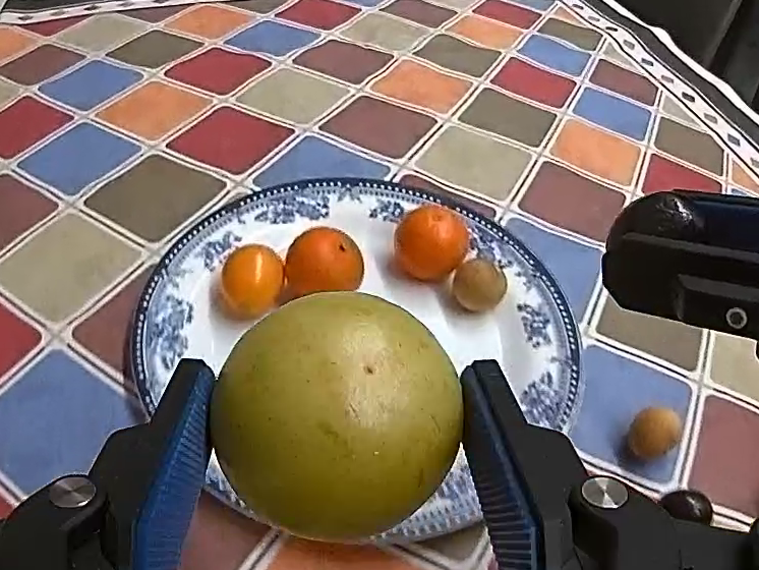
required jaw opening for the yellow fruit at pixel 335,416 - 4.3 centimeters.
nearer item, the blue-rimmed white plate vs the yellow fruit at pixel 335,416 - The yellow fruit.
